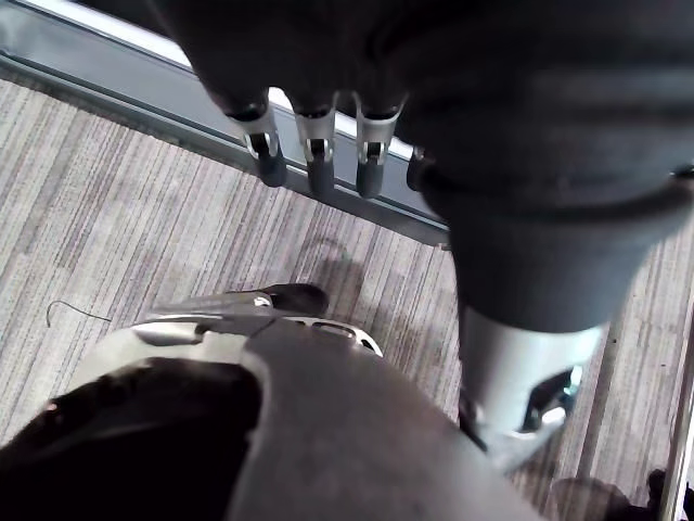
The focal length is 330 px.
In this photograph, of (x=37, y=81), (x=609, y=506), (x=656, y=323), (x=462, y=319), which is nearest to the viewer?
(x=462, y=319)

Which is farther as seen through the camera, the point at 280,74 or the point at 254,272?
the point at 254,272

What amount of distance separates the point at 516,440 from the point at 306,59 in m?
0.107

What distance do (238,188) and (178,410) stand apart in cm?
55.4

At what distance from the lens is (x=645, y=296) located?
69.9 centimetres

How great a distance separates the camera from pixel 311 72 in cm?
8.5

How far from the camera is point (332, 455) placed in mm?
74

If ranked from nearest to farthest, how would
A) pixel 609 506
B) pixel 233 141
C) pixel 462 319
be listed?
pixel 462 319 → pixel 233 141 → pixel 609 506

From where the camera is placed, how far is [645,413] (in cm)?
67.6

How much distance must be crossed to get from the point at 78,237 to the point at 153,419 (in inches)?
24.03

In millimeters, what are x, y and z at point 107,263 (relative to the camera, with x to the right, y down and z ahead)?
(-414, -12, 548)

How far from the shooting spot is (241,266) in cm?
58.5

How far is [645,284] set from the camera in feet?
2.302

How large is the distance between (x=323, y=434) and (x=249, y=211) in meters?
0.565

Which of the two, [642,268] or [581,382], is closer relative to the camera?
[581,382]

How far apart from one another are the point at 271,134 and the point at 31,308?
0.619 metres

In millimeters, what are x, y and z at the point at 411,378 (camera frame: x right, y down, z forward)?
(102, 200, 611)

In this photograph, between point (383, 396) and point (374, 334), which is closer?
point (383, 396)

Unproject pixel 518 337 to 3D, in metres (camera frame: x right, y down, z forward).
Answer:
(0.033, 0.014, 0.068)

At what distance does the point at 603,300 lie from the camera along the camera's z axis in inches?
2.44

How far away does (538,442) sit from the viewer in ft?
0.277

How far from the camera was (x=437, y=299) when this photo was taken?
0.630 meters

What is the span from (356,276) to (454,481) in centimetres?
54.4
